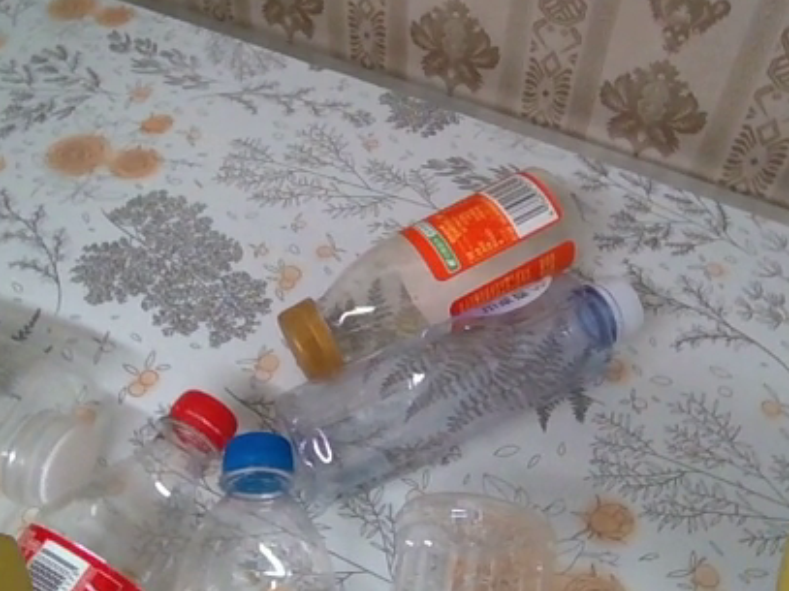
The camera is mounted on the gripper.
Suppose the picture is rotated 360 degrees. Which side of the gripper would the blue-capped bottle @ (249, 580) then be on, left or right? Left.
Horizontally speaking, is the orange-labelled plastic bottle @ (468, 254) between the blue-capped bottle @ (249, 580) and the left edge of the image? No.
